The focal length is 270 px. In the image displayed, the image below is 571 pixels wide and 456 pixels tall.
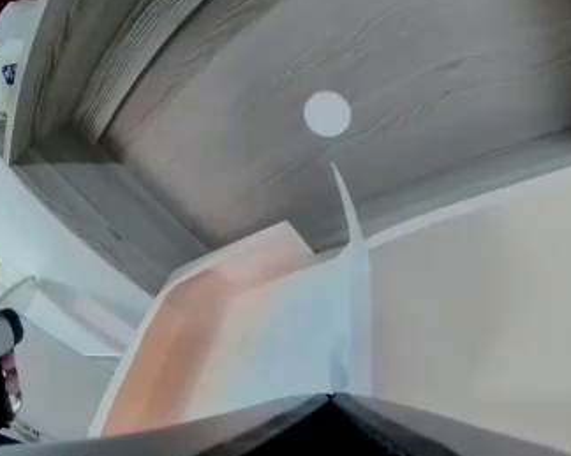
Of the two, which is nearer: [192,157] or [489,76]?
[489,76]

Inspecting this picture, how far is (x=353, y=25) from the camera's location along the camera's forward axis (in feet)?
0.69

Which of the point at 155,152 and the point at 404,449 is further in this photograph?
the point at 155,152

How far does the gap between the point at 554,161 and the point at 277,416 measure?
297 millimetres

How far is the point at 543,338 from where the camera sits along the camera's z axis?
3.89 inches

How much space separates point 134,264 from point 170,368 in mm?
157

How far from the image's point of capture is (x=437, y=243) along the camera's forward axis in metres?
0.20

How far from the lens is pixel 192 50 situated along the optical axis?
263 mm

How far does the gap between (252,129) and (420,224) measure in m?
0.21

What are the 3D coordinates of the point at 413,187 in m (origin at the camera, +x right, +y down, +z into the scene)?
(0.143, -0.050, 0.281)

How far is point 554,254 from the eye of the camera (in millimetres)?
121

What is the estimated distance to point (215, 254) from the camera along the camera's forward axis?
338mm

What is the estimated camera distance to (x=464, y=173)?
0.24 meters

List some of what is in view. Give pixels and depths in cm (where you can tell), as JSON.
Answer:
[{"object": "folder", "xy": [552, 333], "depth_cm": 9.7}, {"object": "sheet", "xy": [277, 333]}]

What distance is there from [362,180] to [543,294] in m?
0.23

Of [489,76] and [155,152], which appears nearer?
[489,76]

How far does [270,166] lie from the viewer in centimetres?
33.6

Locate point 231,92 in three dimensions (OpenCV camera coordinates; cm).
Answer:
(-6.2, -14.8, 28.6)
